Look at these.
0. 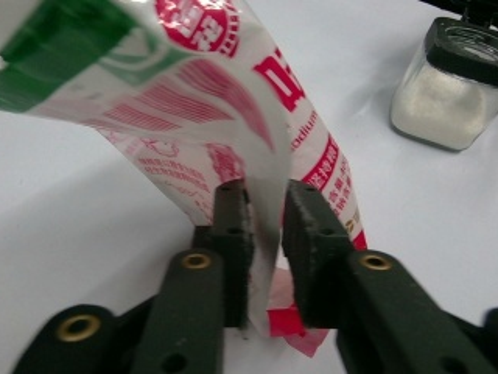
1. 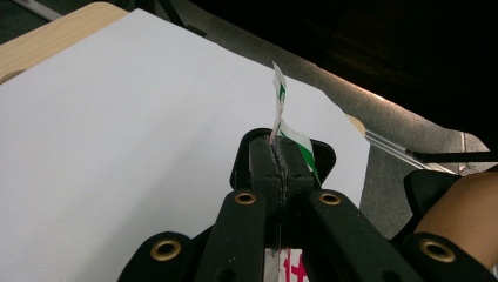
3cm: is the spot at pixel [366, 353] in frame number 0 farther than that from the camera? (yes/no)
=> yes
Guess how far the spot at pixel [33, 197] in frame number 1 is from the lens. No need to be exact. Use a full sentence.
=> The estimated depth of the spot at pixel [33, 197] in frame number 1 from the camera is 27cm.
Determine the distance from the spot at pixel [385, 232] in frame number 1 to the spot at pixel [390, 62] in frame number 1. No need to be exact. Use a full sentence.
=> The estimated distance from the spot at pixel [390, 62] in frame number 1 to the spot at pixel [385, 232] in frame number 1 is 76cm.
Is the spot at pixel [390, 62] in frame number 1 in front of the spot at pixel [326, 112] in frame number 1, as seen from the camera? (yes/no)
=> no
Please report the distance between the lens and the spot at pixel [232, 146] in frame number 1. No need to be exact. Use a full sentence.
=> In camera coordinates, the spot at pixel [232, 146] in frame number 1 has a depth of 36cm.
